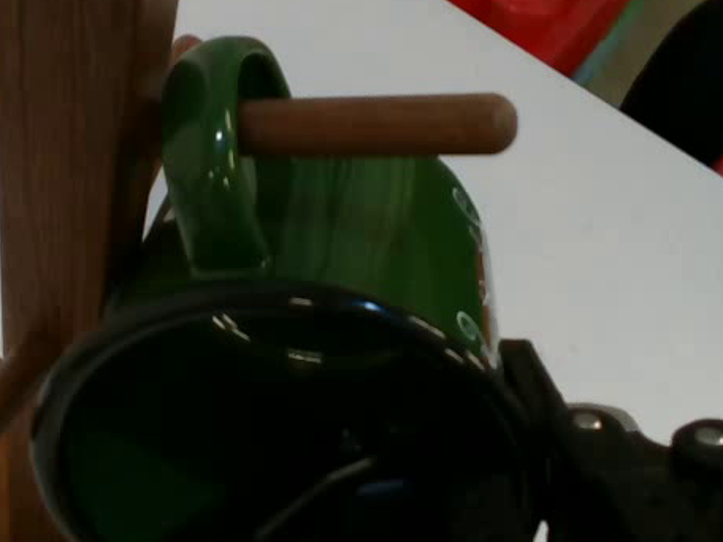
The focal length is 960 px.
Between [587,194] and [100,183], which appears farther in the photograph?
[587,194]

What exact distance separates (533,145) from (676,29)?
430 millimetres

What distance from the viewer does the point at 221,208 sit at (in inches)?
5.72

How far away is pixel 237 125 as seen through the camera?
0.151 metres

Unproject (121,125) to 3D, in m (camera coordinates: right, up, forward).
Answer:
(-0.039, 0.024, 0.153)

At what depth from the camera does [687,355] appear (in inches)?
20.96

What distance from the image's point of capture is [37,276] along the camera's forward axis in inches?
7.64

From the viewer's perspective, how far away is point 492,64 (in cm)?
62.8

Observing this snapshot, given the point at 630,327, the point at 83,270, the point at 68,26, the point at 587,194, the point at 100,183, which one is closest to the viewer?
the point at 68,26

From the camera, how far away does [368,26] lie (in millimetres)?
618

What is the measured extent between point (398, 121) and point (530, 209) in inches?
16.84

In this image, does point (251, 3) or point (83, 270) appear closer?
point (83, 270)

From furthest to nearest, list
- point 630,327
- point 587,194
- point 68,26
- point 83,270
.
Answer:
point 587,194, point 630,327, point 83,270, point 68,26

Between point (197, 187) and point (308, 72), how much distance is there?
448mm

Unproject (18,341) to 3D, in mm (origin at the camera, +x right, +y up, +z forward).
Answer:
(-78, -16, 217)

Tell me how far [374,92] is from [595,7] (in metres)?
0.334

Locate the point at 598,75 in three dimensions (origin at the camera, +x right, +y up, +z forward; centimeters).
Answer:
(30.7, 25.5, 125.6)

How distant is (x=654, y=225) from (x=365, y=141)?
0.467 meters

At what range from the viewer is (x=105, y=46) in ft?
0.455

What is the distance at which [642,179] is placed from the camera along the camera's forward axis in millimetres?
603

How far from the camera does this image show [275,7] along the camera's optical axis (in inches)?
23.76

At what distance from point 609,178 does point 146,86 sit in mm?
482

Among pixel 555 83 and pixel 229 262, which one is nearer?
pixel 229 262
